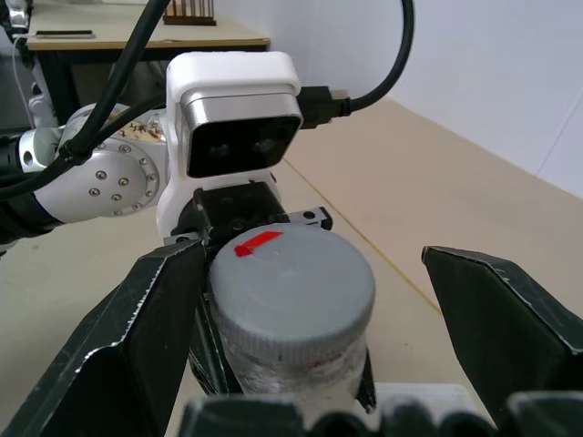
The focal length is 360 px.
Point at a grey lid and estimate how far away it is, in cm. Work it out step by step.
Location: (291, 279)
Endpoints: (211, 293), (373, 293)
Size in pixels = 373 - 211 = 162 px
Physical size ≈ 4.4 cm
Distance from the camera = focal length · physical size / size in pixels = 360 · 4.4 / 162 = 9.8 cm
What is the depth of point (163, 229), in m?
0.185
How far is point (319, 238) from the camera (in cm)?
11.8
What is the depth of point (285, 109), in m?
0.128
